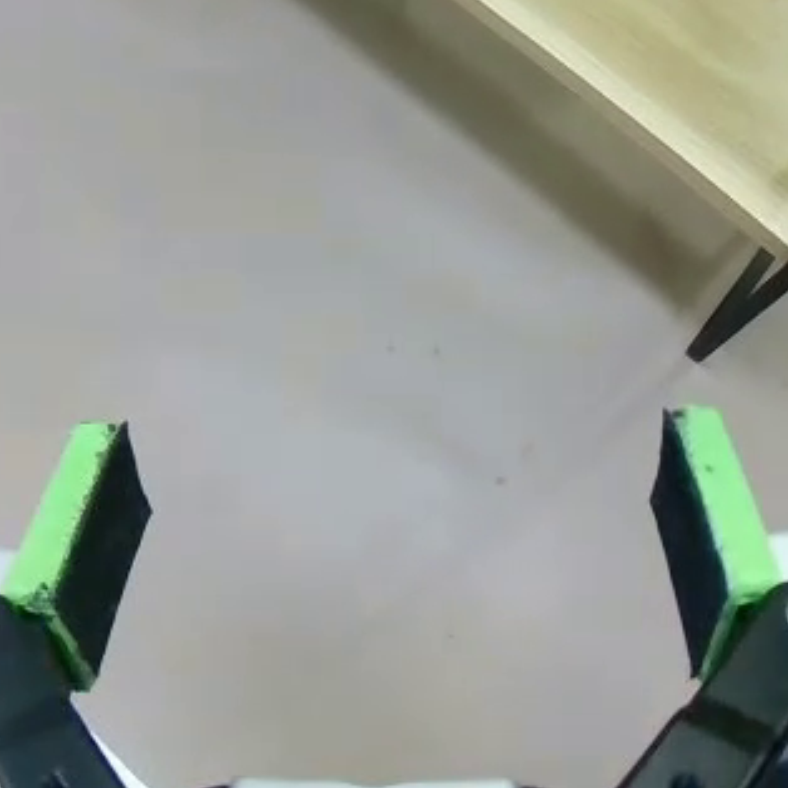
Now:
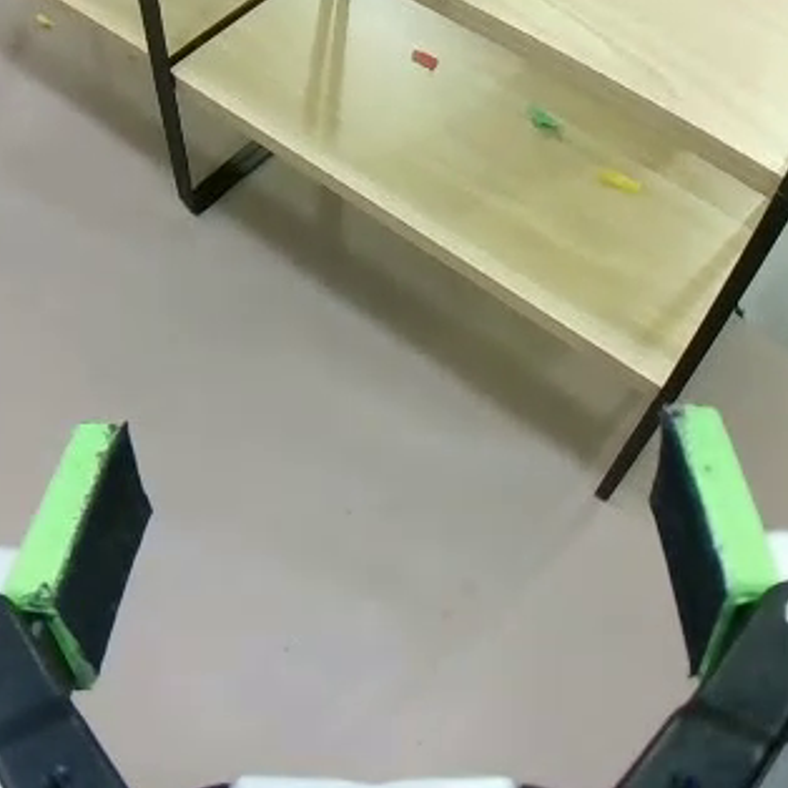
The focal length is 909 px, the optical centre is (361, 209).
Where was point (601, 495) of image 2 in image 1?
[694, 355]
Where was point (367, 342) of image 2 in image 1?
[429, 140]
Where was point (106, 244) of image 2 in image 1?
[126, 11]
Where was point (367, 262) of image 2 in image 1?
[435, 42]
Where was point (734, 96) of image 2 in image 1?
out of view
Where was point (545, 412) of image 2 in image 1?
[635, 244]
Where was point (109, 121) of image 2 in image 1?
out of view
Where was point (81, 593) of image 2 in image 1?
on the gripper
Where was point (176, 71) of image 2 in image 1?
out of view
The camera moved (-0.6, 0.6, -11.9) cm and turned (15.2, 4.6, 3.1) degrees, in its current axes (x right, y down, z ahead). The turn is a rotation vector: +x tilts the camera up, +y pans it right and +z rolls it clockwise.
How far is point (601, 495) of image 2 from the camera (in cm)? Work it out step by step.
Same point in image 1: (694, 355)
Lens distortion: too large to triangulate
Depth ≈ 59.5 cm
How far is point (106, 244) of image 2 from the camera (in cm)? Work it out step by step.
Same point in image 1: (126, 11)
Lens distortion: too large to triangulate
Depth ≈ 72.5 cm
